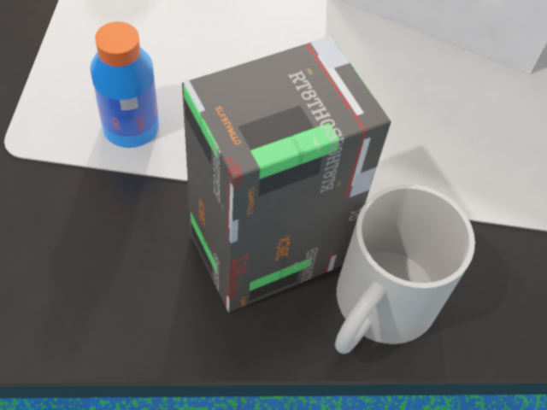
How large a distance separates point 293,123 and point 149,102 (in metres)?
0.191

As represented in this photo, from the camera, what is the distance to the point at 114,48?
50.8 cm

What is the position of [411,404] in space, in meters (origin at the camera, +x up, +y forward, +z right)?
(-0.303, 1.138, 0.209)

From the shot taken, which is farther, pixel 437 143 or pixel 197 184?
pixel 437 143

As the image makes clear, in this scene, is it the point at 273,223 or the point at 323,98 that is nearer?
the point at 323,98

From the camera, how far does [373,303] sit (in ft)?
1.459

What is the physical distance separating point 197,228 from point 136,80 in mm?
114

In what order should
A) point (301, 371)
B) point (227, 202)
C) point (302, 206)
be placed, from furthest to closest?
point (301, 371) → point (302, 206) → point (227, 202)

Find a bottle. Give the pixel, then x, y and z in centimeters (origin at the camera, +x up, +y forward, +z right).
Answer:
(124, 86), at (8.3, 52.6, -10.5)

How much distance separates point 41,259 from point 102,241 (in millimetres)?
44

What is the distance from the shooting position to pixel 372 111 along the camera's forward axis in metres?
0.403

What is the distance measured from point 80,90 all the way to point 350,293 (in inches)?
11.16

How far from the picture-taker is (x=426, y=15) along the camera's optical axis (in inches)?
25.78

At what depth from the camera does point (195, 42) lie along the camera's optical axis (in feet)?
2.124

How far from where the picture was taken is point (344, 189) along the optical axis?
1.449 ft

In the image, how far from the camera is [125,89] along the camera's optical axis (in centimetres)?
52.7

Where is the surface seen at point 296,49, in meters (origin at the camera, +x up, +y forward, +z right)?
(0.088, 0.423, 0.013)

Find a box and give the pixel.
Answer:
(279, 166)

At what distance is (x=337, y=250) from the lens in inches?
20.24
